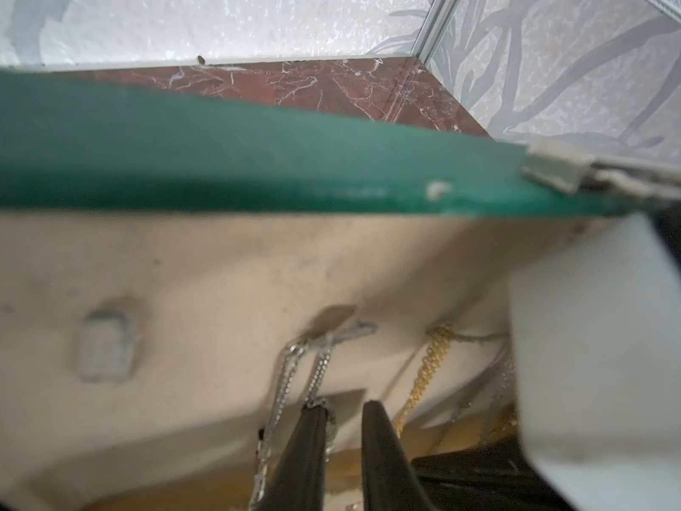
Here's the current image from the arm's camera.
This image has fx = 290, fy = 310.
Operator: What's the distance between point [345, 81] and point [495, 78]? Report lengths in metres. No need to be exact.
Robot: Approx. 0.30 meters
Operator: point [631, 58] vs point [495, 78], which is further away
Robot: Point [495, 78]
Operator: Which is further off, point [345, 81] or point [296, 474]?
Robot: Point [345, 81]
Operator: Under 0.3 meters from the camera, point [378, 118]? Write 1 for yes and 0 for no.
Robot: 0
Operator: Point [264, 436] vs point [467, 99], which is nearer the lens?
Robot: Point [264, 436]
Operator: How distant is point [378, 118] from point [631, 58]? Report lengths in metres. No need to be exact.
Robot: Approx. 0.35 meters
